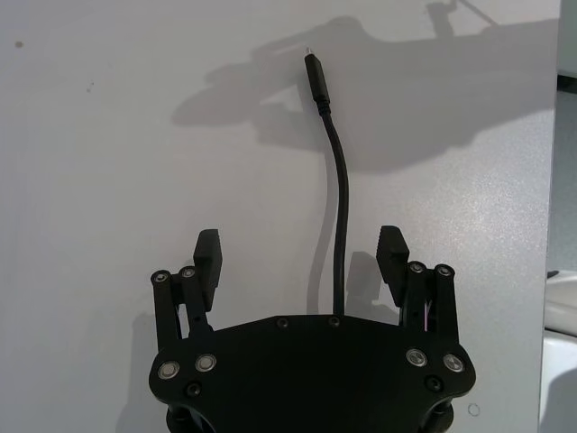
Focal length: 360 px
From the camera's viewpoint, the farther of point (361, 205) and point (102, 64) is point (102, 64).
Measured from the camera, point (134, 183) is 20.4cm away.
The depth of point (326, 59) is 22.0cm.
The photo places point (404, 118) at a depth of 20.4cm.
The distance from the camera to point (403, 94) is 20.9cm.
The photo places point (499, 117) at a depth of 20.0cm.
From point (404, 118) to point (361, 205) it is 5.8cm.
